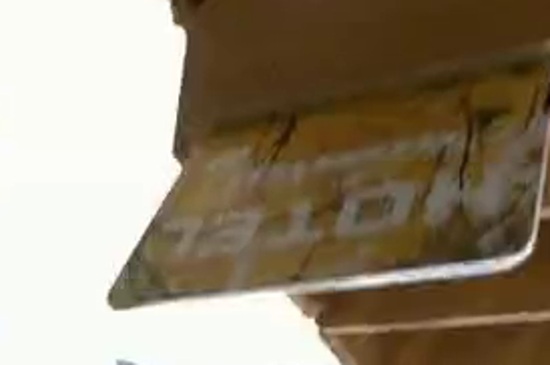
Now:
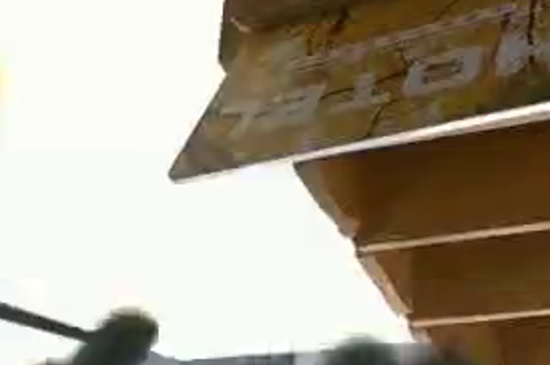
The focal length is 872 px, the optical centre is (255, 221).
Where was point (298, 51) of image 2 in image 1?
[243, 163]
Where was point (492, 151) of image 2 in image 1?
hidden
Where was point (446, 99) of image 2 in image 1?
[374, 245]
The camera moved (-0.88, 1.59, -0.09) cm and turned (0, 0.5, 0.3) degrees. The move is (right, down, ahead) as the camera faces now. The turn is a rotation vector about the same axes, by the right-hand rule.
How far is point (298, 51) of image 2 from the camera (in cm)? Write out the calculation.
In image 1: (243, 163)
Lens distortion: small
Without the rotation = (243, 163) rotated by (0, -0.5, -0.3) degrees = (235, 163)
Shift in y = 163 - 51 = 112 px
Pixels from centre = 163 - 221 = -58 px
Depth = (focal length * move down - pixels from centre * move ahead) / shift = (872 * 1.59 - (-58) * (-0.09)) / 112 = (1386.48 - 5.22) / 112 = 1381.26 / 112 = 12.3 cm
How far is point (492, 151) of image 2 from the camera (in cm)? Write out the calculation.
In image 1: hidden, so can't triangulate
Depth by eye ≈ 15.9 cm
